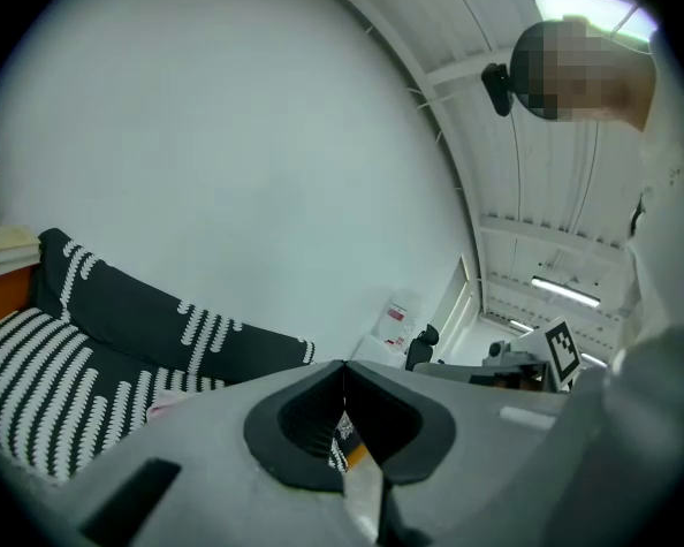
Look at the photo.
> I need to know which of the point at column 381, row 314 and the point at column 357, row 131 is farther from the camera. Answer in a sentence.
Comparing how far the point at column 381, row 314 and the point at column 357, row 131 are from the camera, the farther is the point at column 381, row 314.
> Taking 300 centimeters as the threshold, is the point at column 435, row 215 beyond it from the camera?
No.
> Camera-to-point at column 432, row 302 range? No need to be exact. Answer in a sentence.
In this image, the depth of the point at column 432, row 302 is roughly 213 centimeters.
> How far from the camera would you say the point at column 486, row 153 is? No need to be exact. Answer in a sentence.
The z-distance from the camera to the point at column 486, row 153 is 127 centimeters.
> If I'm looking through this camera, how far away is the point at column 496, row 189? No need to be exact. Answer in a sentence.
The distance from the camera to the point at column 496, row 189 comes out to 154 centimeters.
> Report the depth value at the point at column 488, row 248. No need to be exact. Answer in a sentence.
The depth of the point at column 488, row 248 is 257 centimeters.
